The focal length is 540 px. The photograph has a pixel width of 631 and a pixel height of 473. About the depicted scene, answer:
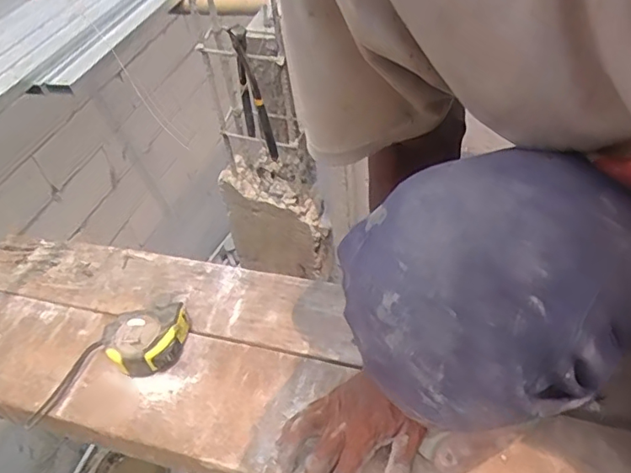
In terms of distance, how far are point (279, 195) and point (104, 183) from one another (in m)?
1.62

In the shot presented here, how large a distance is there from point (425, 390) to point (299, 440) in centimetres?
35.4

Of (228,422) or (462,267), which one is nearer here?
(462,267)

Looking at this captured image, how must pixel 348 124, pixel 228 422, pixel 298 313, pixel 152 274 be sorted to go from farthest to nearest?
pixel 152 274
pixel 298 313
pixel 228 422
pixel 348 124

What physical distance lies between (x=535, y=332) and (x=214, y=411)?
1.572ft

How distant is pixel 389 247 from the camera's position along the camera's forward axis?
23.6cm

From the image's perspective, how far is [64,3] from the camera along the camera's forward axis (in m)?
1.50

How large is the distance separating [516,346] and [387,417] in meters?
0.36

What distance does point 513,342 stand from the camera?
0.677ft

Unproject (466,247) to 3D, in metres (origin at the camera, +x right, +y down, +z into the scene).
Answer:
(0.059, 0.004, 0.214)

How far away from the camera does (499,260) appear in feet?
0.68

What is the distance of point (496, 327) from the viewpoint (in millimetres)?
207

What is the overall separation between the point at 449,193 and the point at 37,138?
1.89m

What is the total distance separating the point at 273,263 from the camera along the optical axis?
1.08 m

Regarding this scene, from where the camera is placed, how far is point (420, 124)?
389 mm

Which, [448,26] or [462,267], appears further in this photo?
[448,26]

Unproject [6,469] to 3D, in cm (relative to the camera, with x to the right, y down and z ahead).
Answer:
(-116.6, 87.9, 207.0)

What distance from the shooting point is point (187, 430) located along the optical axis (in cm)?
60.5

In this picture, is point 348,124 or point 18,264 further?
point 18,264

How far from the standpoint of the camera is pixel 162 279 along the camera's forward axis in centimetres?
77.0

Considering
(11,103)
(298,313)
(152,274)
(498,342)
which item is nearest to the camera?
(498,342)

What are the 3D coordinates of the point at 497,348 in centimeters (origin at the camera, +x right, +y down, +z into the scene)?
(7.0, 4.3, 20.9)

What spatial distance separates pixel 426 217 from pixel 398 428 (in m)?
0.36
